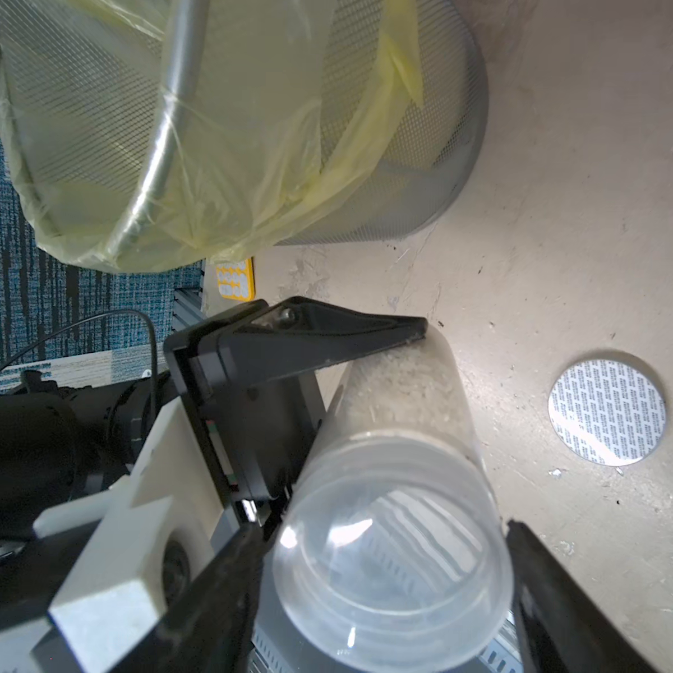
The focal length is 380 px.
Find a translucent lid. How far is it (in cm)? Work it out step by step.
Location: (392, 559)
Endpoints: (274, 554), (508, 554)
Span in pixels = 508 - 274 = 234 px
Actual span ≈ 5.3 cm
Depth = focal length * actual span / span in pixels = 380 * 5.3 / 234 = 8.6 cm
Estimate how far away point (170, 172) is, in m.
0.14
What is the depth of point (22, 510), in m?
0.15
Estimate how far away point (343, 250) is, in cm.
45.9
